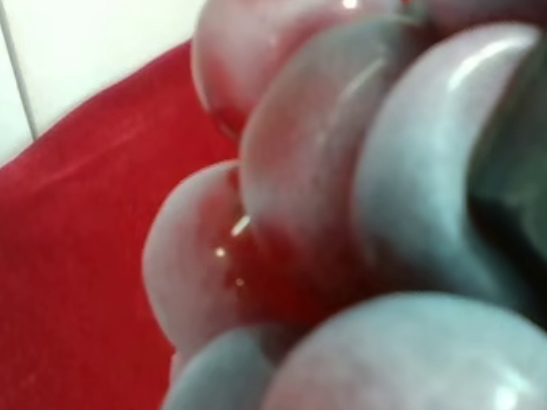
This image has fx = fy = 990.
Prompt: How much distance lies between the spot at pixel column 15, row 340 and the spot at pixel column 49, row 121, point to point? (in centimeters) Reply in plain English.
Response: Straight-line distance, the spot at pixel column 15, row 340 to the spot at pixel column 49, row 121: 16.5 cm.

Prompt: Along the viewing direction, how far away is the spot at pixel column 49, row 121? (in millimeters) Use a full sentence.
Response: Along the camera's viewing axis, the spot at pixel column 49, row 121 is 607 mm out.

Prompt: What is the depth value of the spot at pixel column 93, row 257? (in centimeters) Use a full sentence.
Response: The spot at pixel column 93, row 257 is at a depth of 52.9 cm.

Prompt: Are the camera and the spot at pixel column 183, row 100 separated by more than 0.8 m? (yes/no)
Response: No.

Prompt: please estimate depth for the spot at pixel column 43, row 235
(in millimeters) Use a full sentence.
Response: Seen from the camera, the spot at pixel column 43, row 235 lies at a depth of 540 mm.

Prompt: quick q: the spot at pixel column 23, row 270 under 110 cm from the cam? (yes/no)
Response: Yes.

